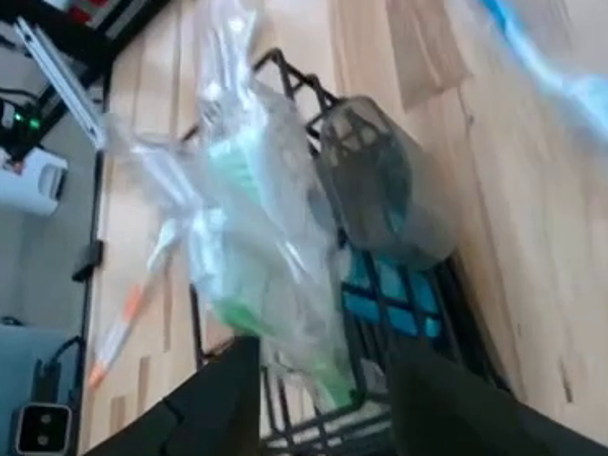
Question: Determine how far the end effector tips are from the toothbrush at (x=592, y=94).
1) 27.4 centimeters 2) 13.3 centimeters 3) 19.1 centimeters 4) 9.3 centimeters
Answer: 3) 19.1 centimeters

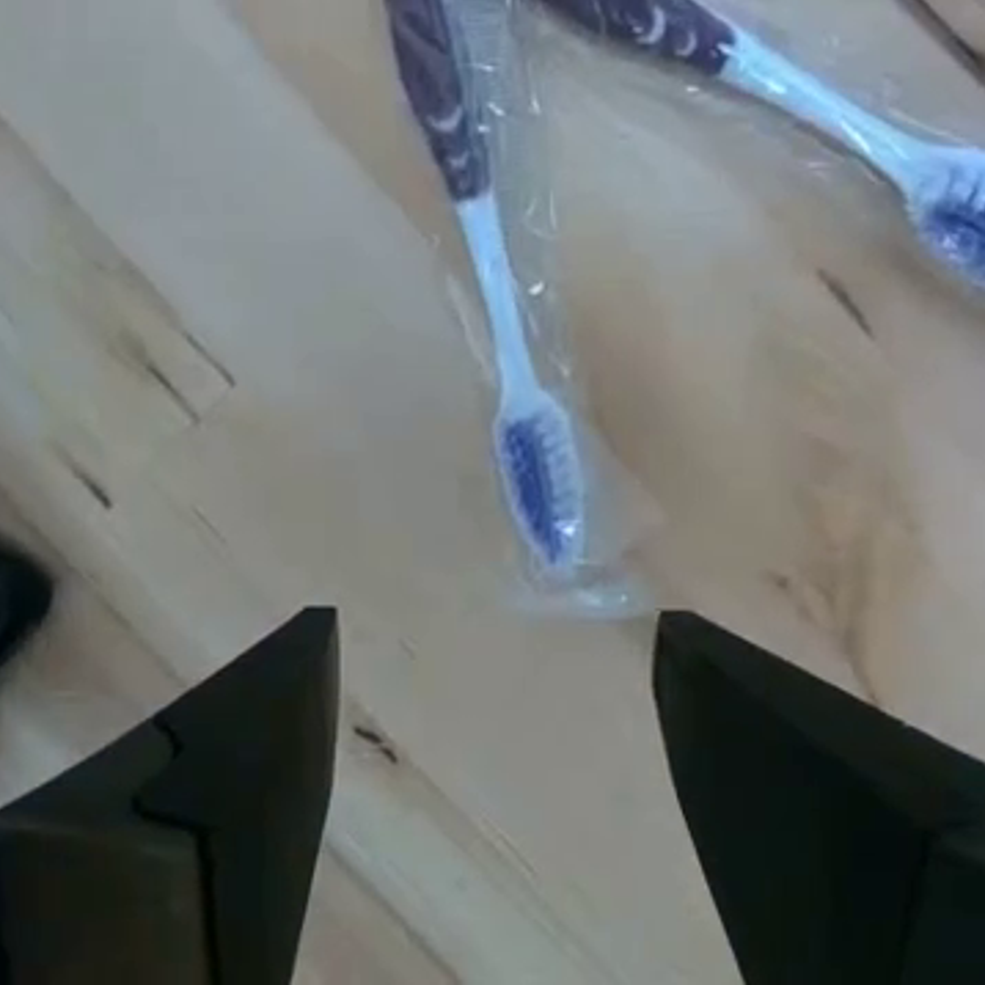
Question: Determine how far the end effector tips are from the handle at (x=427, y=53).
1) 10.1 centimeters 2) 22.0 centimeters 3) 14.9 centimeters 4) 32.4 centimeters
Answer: 1) 10.1 centimeters

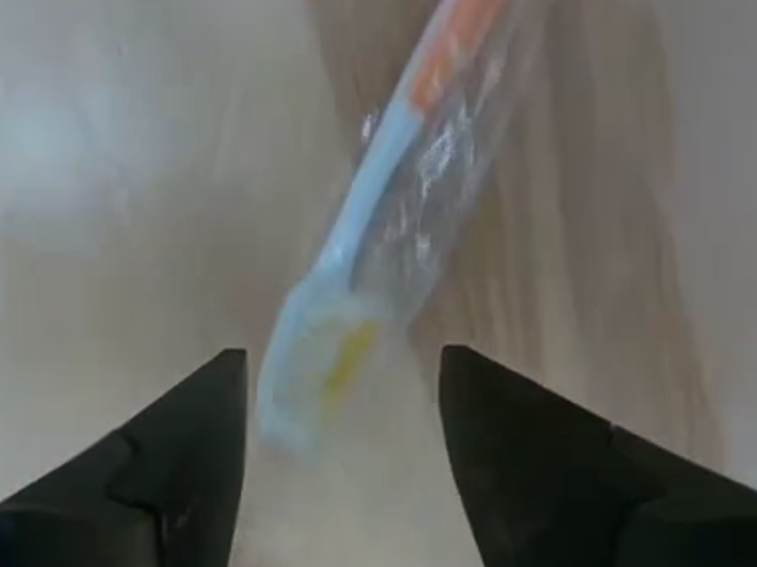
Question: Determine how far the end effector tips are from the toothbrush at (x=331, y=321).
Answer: 2.0 centimeters

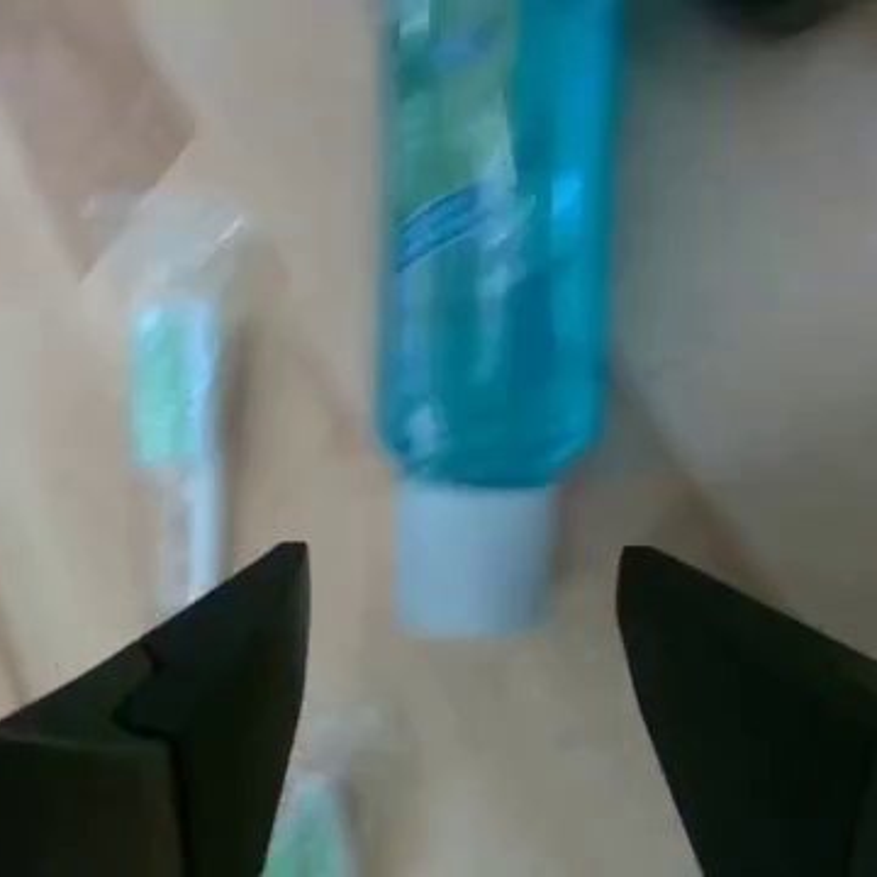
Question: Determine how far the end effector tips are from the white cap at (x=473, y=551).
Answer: 0.8 centimeters

